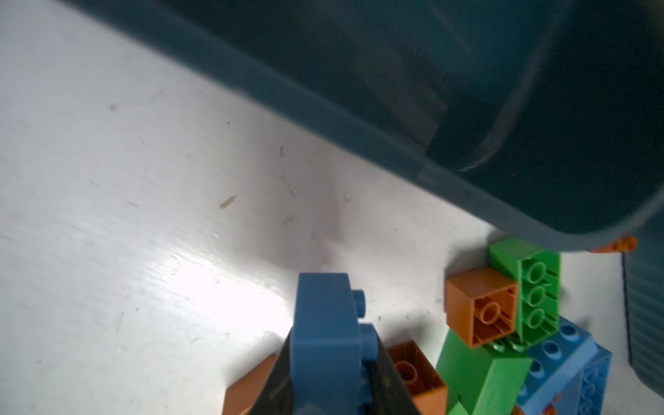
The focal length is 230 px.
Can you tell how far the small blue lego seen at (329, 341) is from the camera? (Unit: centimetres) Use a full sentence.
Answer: The distance from the camera to the small blue lego seen at (329, 341) is 6.3 centimetres.
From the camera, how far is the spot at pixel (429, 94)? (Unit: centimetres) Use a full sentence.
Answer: The spot at pixel (429, 94) sits 11.5 centimetres from the camera.
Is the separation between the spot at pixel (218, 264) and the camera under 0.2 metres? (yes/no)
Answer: Yes
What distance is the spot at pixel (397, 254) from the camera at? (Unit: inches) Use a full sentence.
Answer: From the viewpoint of this photo, the spot at pixel (397, 254) is 5.3 inches away.
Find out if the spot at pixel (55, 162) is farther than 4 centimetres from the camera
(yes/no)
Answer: Yes
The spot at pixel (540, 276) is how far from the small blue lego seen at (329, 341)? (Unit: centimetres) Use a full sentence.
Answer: The distance of the small blue lego seen at (329, 341) from the spot at pixel (540, 276) is about 14.9 centimetres.
